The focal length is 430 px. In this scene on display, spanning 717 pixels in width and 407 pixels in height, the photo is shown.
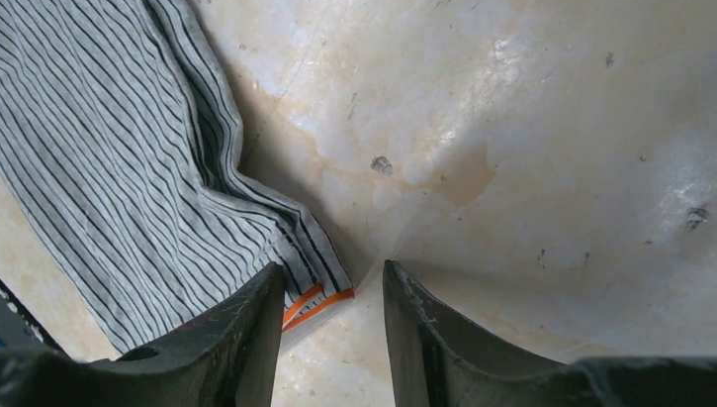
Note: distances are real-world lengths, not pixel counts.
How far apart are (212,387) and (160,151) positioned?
0.467 feet

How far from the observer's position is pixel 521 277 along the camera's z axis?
0.130m

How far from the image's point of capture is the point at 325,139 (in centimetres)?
14.8

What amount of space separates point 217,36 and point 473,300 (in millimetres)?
131

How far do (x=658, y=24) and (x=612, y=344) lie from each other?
0.085 metres

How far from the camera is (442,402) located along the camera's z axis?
0.205 feet

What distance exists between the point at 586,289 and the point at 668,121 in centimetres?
4.9

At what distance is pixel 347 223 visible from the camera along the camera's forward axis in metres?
0.154

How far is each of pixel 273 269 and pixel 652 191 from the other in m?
0.106

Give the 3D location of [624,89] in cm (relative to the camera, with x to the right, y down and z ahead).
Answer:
(6.5, -2.8, 10.6)

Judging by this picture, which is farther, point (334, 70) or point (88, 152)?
point (88, 152)

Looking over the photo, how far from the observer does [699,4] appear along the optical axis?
0.096 m

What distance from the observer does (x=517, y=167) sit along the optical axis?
0.122 metres

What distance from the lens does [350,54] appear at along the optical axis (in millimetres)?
136

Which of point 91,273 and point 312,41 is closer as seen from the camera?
point 312,41

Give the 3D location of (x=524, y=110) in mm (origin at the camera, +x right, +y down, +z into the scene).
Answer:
(45, -25, 117)

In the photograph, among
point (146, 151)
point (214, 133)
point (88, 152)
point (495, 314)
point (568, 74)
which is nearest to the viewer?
point (568, 74)

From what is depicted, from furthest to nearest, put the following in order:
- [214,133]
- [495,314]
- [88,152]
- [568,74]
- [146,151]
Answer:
[88,152] → [146,151] → [214,133] → [495,314] → [568,74]

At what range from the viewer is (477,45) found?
4.66 inches

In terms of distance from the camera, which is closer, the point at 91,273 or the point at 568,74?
the point at 568,74

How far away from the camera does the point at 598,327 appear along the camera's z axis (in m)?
0.124

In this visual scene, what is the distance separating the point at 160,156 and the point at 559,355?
0.555ft

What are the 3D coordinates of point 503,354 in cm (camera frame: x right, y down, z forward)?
(2.5, 2.6, 7.4)
